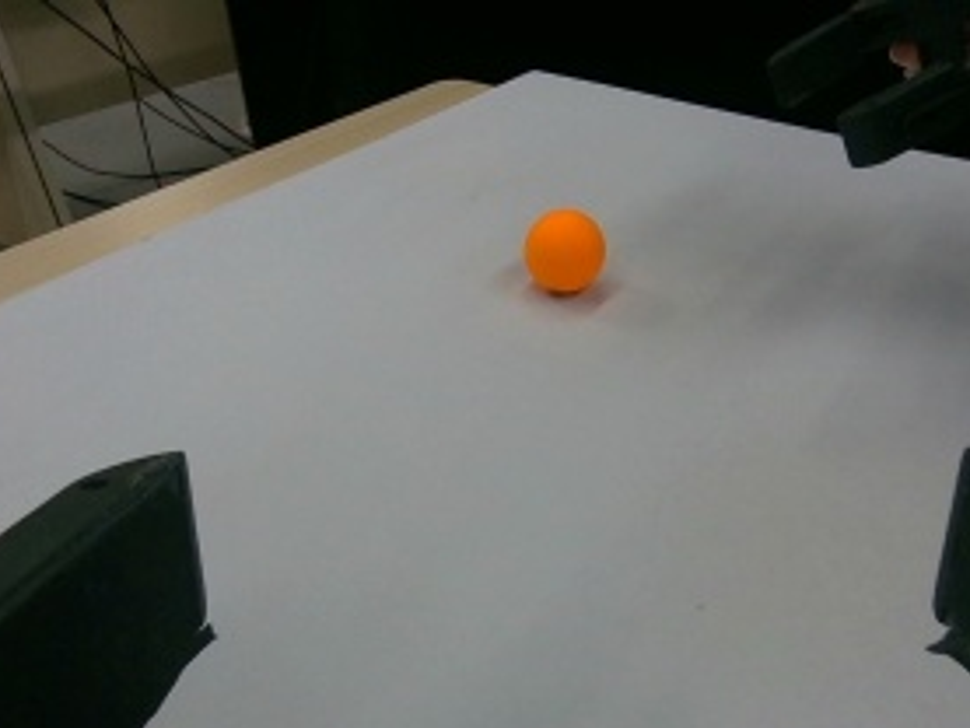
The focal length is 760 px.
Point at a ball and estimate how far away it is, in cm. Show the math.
Location: (565, 250)
Edge pixels: (563, 208), (563, 295)
Span in pixels = 295 − 208 = 87 px
Real span ≈ 4.3 cm
Depth = focal length × real span / span in pixels = 760 × 4.3 / 87 = 37.6 cm
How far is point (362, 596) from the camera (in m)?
0.247
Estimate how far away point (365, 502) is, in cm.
27.9
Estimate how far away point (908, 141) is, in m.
0.280
